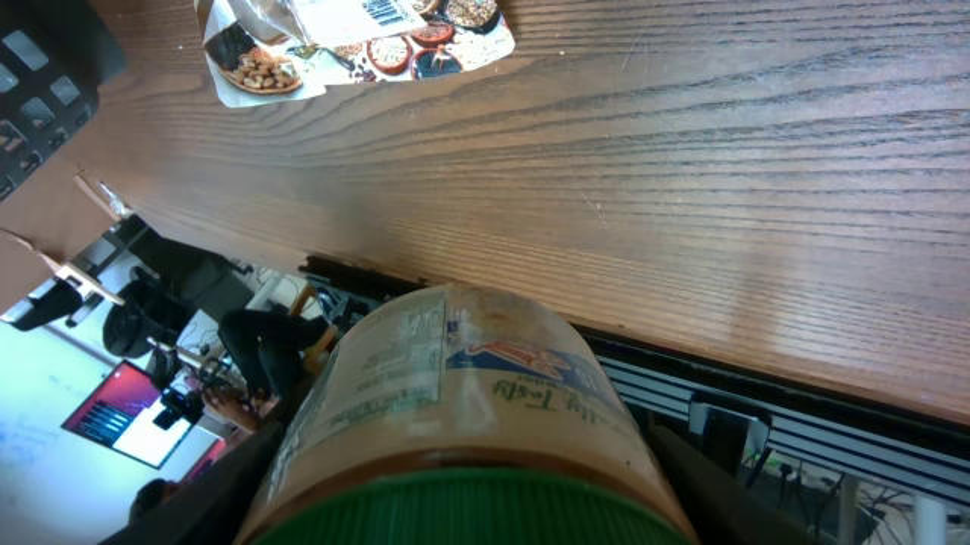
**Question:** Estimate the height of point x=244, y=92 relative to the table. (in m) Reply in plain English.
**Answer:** It's 0.051 m up.

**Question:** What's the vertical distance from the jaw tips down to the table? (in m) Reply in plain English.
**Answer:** The drop is 0.151 m.

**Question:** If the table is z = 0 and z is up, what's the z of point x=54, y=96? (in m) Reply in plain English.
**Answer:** It's 0.065 m up.

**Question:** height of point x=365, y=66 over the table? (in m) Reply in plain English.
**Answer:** Its height is 0.028 m.

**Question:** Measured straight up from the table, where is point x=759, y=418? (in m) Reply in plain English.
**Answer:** It's 0.017 m up.

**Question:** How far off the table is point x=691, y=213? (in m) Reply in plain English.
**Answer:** It's 0.000 m up.

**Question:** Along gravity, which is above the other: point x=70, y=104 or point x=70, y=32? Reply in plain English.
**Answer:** It's point x=70, y=104.

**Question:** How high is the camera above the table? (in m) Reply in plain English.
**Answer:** It's 0.171 m up.

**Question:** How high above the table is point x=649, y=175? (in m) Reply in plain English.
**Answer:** Its height is 0.000 m.

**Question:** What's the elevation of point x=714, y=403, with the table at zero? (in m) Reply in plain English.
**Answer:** Its height is 0.017 m.

